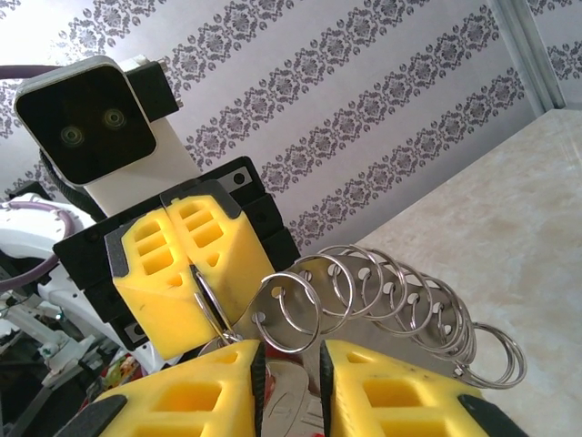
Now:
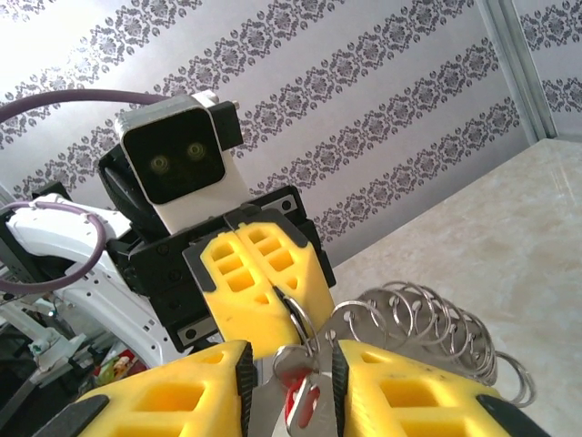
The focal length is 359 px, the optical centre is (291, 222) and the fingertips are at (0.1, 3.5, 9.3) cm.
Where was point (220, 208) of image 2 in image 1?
[160, 185]
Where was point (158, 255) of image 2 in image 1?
[87, 242]
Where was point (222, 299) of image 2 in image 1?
[133, 284]
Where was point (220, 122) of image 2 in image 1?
[144, 86]
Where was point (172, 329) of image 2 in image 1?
[118, 324]
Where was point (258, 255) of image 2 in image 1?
[184, 231]
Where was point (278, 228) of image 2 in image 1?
[213, 199]
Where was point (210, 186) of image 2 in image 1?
[140, 160]
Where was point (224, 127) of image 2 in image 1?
[150, 92]
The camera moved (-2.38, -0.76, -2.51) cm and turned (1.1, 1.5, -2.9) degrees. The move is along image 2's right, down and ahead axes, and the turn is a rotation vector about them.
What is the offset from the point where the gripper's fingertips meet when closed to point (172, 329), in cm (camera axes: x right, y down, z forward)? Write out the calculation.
In image 1: (118, 324)
Lens distortion: small
With the camera's turn undone = (118, 324) rotated by (-1.1, -1.5, 2.9) degrees = (100, 324)
Disparity in x = 100 - 172 = -72 px
Pixels from centre = 100 - 291 = -191 px
Depth = (focal length * move right - pixels from centre * move ahead) / disparity = (359 * (-2.38) - (-191) * (-2.51)) / (-72) = (-854.42 - 479.41) / (-72) = -1333.83 / (-72) = 18.5 cm
Right of the camera = (x - centre x) * depth / focal length = (172 - 291) * 18.5 / 359 = -6.1 cm
Down from the camera = (y - centre y) * depth / focal length = (329 - 222) * 18.5 / 359 = 5.5 cm
Offset = (right, down, depth) - fingertips = (-6.1, 5.5, 18.5) - (0.1, 3.5, 9.3) = (-6.2, 2.0, 9.2) cm
Between the fingers? no
